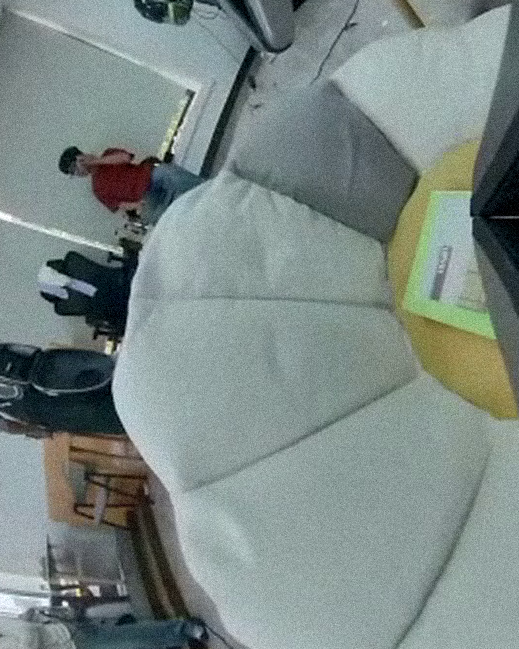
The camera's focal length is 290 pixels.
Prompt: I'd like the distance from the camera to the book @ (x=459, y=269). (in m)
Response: 0.261 meters.

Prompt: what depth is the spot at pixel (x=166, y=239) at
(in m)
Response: 0.415 meters.

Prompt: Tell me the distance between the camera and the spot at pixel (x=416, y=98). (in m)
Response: 0.293 meters.

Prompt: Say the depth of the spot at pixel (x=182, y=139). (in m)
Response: 2.276 meters.

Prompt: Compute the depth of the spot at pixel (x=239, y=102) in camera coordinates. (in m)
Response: 2.156 meters.

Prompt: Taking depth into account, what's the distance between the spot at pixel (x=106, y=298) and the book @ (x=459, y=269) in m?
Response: 2.570 meters.

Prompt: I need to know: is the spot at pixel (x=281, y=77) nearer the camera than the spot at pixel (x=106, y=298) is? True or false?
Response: True.

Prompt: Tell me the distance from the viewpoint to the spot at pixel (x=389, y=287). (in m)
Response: 0.407 meters.

